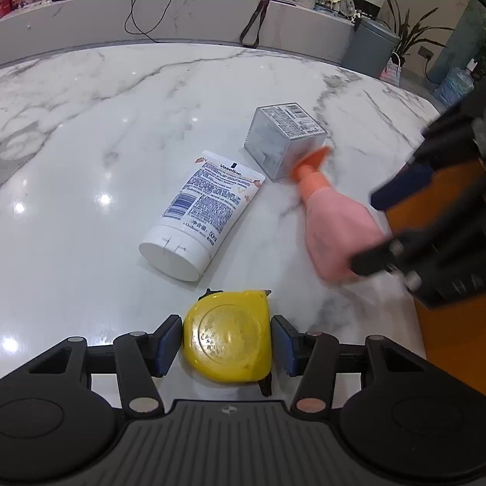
Query: With the gripper opened to 2 centimetres, will the soft white lotion tube fit between the fingers? Answer in JSON.
Result: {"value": false}
Query: With the gripper opened to 2.4 centimetres, will the rounded yellow tape measure fit between the fingers? Answer in JSON.
Result: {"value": false}
Query: dist the rounded yellow tape measure @ (227, 336) to the glossy white marble table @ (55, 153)? Answer in centimeters. Roughly is fine. Answer in JSON.
Result: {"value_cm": 22}
Query: Guess how far the soft white lotion tube is from the lens. Answer in centimeters. Roughly is fine. Answer in JSON.
Result: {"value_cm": 17}
Query: Which is the far one, the glossy white marble table or the rounded yellow tape measure? Answer in JSON.
Result: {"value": "glossy white marble table"}
